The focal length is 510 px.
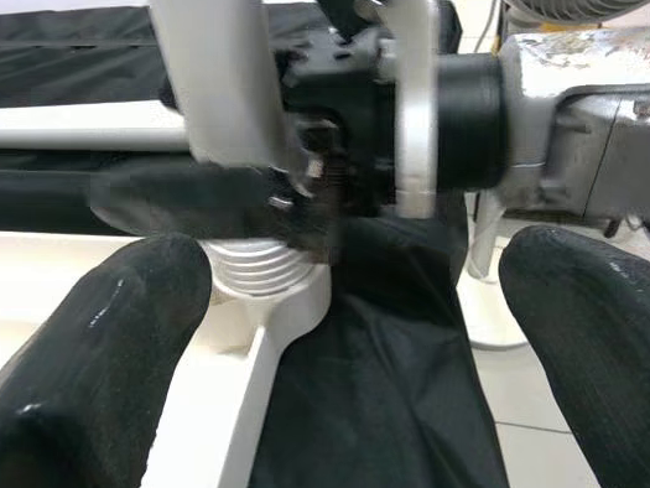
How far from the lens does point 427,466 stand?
0.22m

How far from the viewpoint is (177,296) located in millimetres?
86

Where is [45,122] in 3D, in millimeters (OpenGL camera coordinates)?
(-211, 92, -367)

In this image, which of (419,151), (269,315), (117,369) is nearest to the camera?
(117,369)

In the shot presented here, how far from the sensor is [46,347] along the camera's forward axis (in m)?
0.06

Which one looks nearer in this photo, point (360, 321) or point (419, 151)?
point (419, 151)

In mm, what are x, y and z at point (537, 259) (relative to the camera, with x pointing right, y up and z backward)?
(38, -3, -91)

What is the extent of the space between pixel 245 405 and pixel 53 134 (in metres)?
0.27

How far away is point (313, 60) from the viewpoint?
0.520ft

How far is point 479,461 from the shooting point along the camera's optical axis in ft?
0.72

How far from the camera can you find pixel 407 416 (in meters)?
0.23

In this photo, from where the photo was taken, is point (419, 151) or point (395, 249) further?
point (395, 249)

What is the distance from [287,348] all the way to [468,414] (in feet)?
0.30

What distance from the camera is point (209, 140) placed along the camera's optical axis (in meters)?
0.16

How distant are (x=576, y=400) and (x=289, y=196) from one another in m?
0.10

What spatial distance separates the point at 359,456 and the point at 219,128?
0.15 metres

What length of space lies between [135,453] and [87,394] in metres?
0.02

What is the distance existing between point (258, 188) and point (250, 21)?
0.165 ft

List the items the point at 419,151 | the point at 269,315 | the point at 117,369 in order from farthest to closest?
the point at 269,315 > the point at 419,151 > the point at 117,369

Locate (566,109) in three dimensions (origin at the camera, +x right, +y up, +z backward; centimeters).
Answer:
(7.1, 3.9, -14.7)

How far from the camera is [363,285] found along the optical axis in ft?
0.94

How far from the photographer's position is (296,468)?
214 mm
